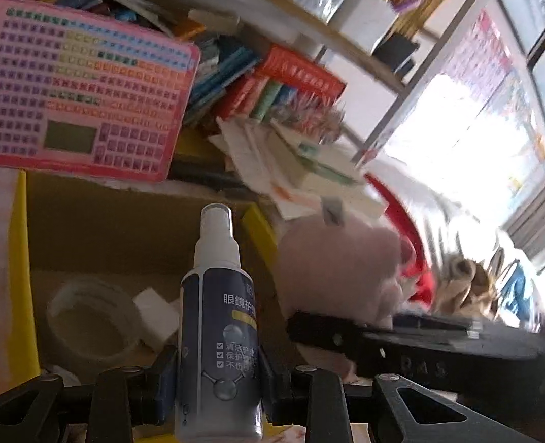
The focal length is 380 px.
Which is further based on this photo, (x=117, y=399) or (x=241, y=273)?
(x=241, y=273)

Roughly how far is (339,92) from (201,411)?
765 millimetres

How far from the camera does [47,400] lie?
0.069 m

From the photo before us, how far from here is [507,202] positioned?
2582mm

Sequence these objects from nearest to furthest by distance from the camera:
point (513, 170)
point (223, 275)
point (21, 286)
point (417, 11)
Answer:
point (223, 275), point (21, 286), point (417, 11), point (513, 170)

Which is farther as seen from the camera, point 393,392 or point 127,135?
point 127,135

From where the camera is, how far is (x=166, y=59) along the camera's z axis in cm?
48.7

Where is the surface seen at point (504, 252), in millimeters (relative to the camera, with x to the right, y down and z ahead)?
(1608, 169, 2266)

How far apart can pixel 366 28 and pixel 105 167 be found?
46.3cm

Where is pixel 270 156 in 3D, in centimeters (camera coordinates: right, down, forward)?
(-0.2, -10.7, 61.9)

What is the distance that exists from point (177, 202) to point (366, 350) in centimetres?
24.1

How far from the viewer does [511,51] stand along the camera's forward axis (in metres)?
1.237

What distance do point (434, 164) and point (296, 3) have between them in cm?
126.1

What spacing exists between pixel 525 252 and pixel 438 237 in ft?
7.981

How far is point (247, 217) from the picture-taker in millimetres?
401

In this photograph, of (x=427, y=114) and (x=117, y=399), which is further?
(x=427, y=114)

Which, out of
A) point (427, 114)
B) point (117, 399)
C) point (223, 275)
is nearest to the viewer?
point (117, 399)

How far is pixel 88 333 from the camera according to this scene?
297 mm

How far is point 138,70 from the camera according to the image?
1.533 feet

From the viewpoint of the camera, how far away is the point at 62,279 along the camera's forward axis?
0.327 meters

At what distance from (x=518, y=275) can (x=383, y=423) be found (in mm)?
2975

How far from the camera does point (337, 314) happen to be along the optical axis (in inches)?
7.69

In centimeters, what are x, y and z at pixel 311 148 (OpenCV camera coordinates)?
(6.8, -12.5, 64.6)
